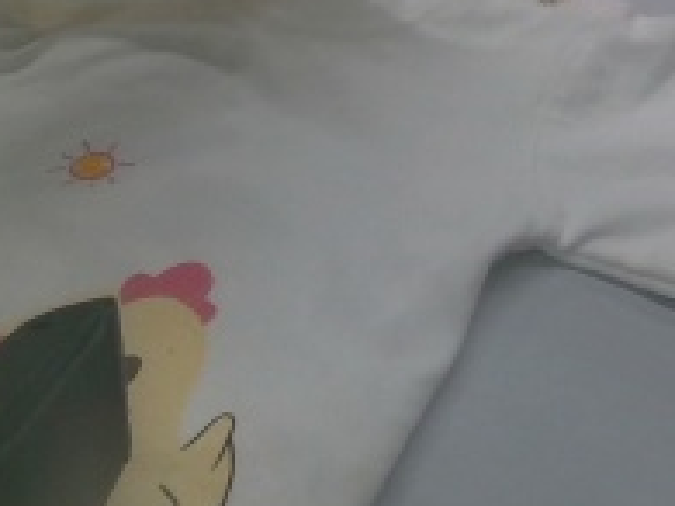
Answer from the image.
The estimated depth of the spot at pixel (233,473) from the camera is 17 centimeters.
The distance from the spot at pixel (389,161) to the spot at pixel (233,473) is 11 centimeters.
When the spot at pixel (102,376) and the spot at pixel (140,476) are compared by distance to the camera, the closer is the spot at pixel (102,376).
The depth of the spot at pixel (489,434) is 17 centimeters.
